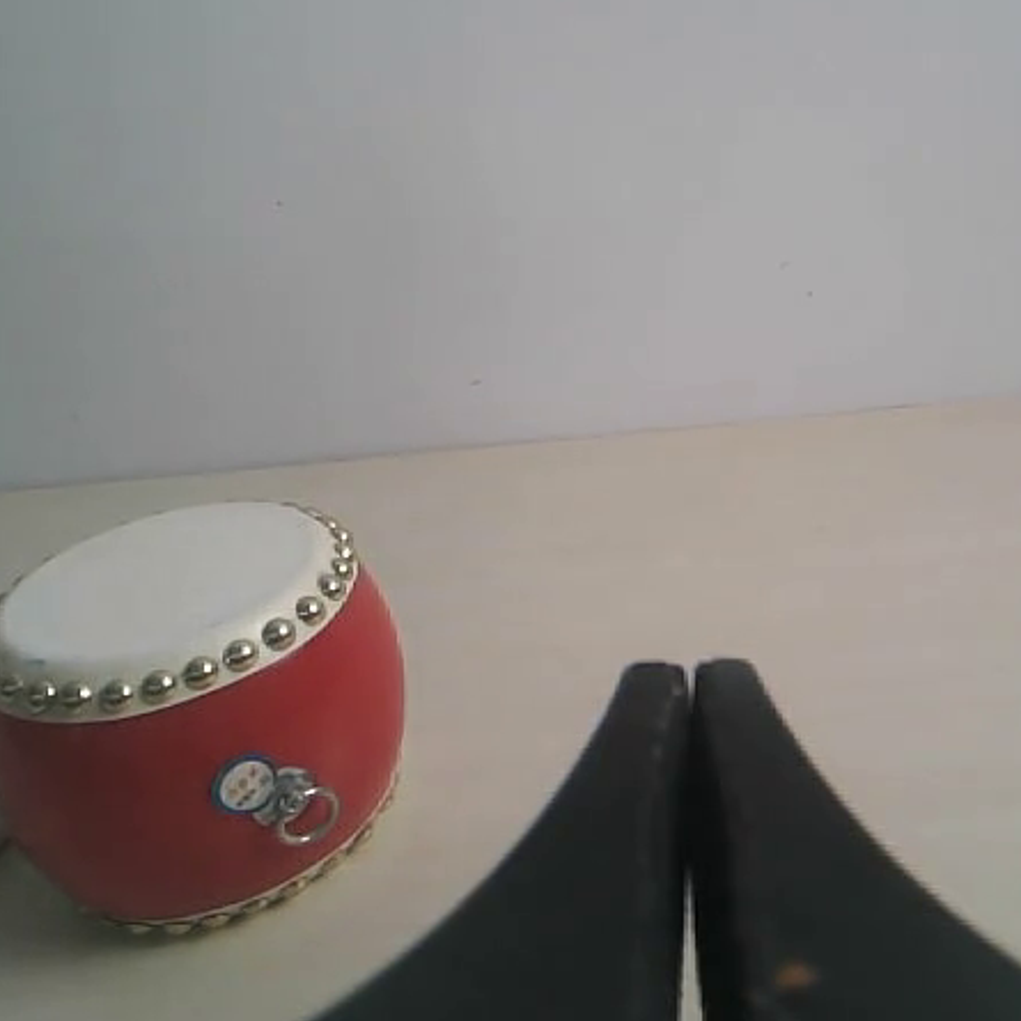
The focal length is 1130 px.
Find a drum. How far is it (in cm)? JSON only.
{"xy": [182, 716], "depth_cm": 33.8}
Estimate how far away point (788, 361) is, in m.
0.697
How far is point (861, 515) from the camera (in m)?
0.593
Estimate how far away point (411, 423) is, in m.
0.708
